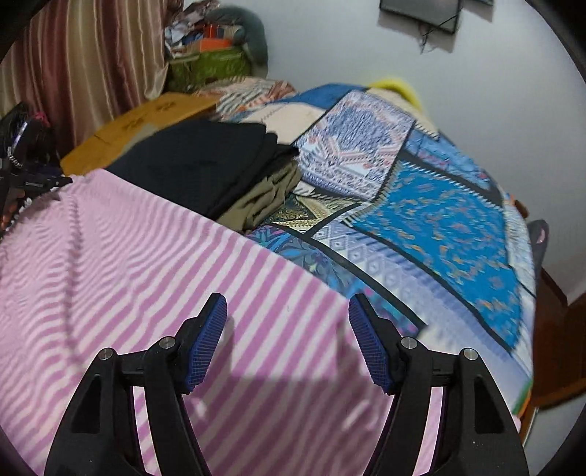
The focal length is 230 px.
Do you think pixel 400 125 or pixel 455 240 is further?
pixel 400 125

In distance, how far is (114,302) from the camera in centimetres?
13.9

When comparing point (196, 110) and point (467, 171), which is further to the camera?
point (196, 110)

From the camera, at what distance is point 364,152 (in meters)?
0.380

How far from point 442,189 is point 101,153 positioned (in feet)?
2.797

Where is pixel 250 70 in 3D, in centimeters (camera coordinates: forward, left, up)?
(128.1, 26.0, 125.4)

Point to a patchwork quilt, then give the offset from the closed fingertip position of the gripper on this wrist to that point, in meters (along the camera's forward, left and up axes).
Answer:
(439, 205), offset (0.157, -0.234, 0.094)

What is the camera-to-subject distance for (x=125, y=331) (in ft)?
0.409

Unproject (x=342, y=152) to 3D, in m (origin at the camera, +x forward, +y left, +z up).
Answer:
(0.382, -0.103, 0.166)

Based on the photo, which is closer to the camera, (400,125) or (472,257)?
(472,257)

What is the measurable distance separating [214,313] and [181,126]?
373 mm

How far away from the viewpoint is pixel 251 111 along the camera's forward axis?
503 mm

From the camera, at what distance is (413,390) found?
0.159ft

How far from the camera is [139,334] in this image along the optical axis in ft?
0.410

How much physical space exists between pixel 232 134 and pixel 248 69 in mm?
1449

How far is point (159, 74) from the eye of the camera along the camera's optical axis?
42.25 inches

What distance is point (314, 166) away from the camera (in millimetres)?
361

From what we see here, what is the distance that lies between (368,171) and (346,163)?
0.041m
